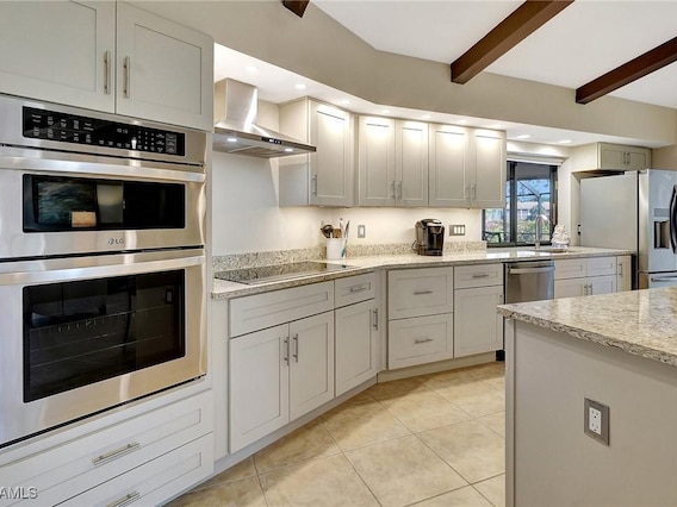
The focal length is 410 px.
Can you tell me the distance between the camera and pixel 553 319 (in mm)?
1304

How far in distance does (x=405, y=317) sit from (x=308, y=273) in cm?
104

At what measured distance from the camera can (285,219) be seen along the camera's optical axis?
3.17 meters

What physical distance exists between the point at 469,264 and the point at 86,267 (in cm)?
284

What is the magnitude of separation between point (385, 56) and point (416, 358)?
2.43 metres

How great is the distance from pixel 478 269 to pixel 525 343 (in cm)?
218

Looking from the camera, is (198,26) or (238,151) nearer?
(198,26)

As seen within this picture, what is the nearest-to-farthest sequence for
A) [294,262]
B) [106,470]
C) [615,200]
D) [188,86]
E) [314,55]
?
[106,470], [188,86], [314,55], [294,262], [615,200]

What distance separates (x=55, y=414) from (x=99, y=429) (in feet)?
0.58

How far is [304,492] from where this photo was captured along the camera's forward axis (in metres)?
1.92

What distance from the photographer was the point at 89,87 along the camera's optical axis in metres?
1.52

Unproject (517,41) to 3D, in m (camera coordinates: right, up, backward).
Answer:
(1.30, 1.54, -2.96)

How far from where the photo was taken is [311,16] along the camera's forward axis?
8.56 ft

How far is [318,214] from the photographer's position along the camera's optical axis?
3.43 metres

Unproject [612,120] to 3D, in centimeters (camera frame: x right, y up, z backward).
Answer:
(295, 143, -442)

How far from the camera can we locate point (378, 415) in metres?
2.69

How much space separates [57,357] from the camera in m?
1.46

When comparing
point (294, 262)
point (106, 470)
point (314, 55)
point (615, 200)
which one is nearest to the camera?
point (106, 470)

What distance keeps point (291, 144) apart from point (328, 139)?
600mm

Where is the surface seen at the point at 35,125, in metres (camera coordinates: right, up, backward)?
(-1.04, 0.44, -1.39)

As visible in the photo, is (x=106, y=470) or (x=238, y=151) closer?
(x=106, y=470)

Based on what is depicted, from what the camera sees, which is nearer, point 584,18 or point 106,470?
point 106,470

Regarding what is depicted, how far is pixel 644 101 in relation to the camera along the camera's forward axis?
460 centimetres
